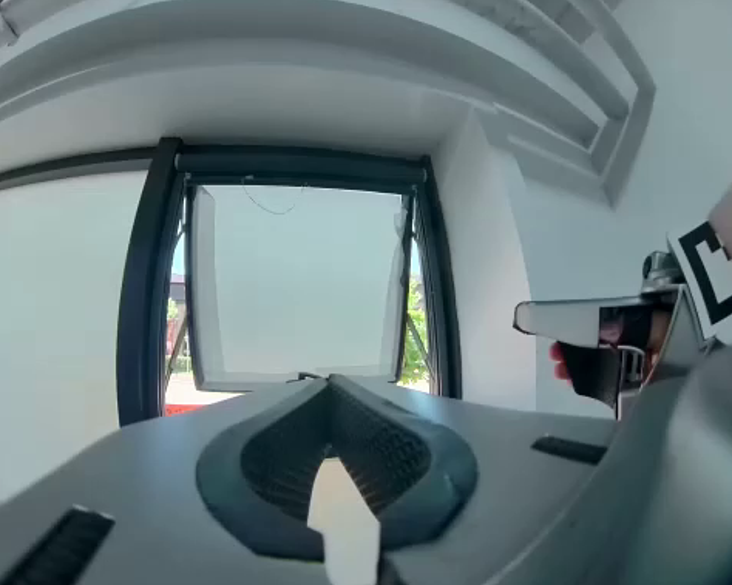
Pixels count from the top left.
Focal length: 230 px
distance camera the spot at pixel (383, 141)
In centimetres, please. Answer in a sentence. That's 68.3 cm.
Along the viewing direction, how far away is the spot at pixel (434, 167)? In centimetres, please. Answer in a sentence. I'd estimate 75.3 cm.
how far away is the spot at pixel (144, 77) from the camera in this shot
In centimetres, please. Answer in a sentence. It's about 26.4 cm away.
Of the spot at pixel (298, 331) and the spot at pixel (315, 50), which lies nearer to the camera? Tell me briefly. The spot at pixel (315, 50), by the look of it.
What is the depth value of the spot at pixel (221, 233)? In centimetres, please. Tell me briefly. Looks like 69.1 cm.
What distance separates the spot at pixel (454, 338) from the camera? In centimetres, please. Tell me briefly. Estimated at 70.8 cm.
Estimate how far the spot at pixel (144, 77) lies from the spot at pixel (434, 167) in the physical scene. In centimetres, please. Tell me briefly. ~93.5 cm
